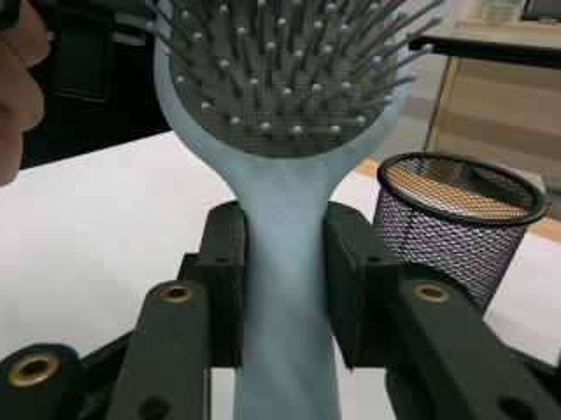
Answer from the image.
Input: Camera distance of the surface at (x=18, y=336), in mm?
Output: 222 millimeters
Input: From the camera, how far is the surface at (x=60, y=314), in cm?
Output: 24.1 centimeters
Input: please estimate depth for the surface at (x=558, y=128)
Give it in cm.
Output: 121.4 centimeters
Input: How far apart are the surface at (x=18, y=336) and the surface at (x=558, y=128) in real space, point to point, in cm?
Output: 144.4 centimeters
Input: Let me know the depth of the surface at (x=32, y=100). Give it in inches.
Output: 4.8 inches
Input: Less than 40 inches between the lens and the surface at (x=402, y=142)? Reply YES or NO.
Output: NO
